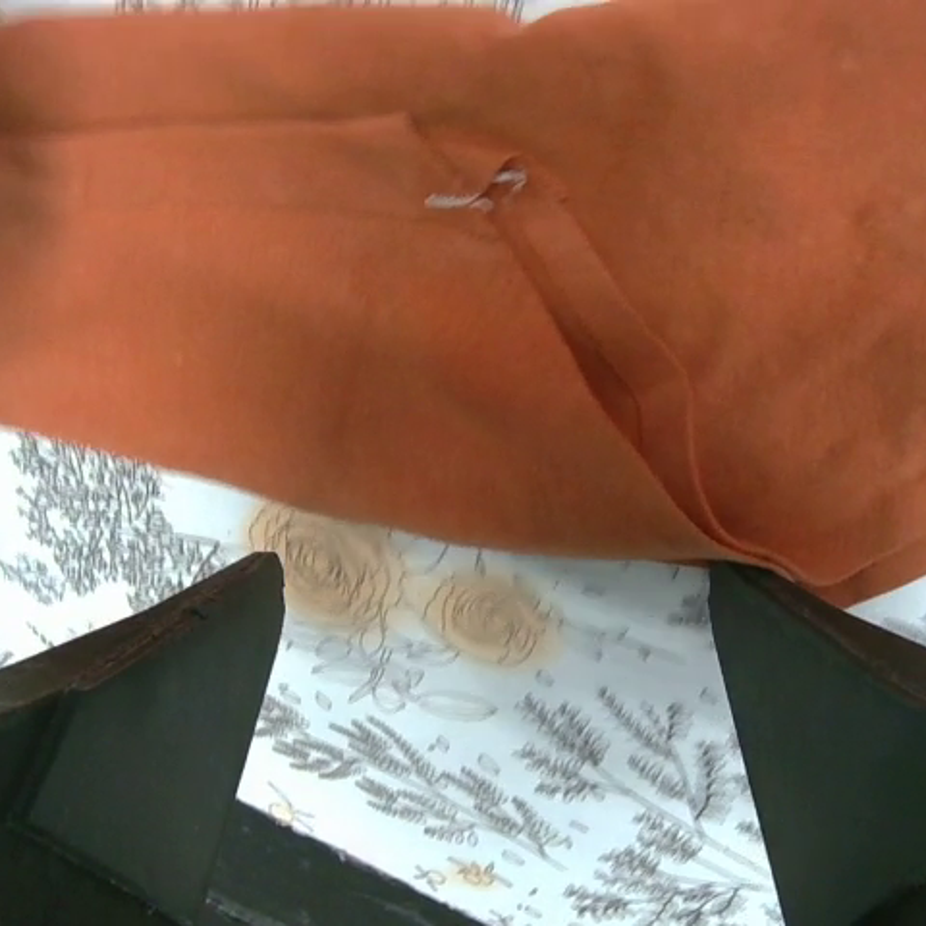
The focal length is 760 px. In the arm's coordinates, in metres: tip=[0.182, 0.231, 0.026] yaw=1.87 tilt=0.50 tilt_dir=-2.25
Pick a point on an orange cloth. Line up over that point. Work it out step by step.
Orange cloth: pixel (782, 317)
Spot straight below the gripper: (498, 563)
Error right in the image ≈ 0.046 m
Error up in the image ≈ 0.052 m
Image right, in the arm's axes = (cos(yaw), sin(yaw)) = (cos(1.87), sin(1.87)) = (-0.295, 0.956)
Image up, in the arm's axes = (-sin(yaw), cos(yaw)) = (-0.956, -0.295)
Move = error right × image right + error up × image up = 0.046 × (-0.295, 0.956) + 0.052 × (-0.956, -0.295) = (-0.063, 0.029) m
Goal = tip + move = (0.182, 0.231) + (-0.063, 0.029) = (0.119, 0.260) m
Length of the move = √((-0.063)² + 0.029²) = 0.069 m
Lined up to begin with (within 0.02 m)? 0.069 ≥ 0.02, so no
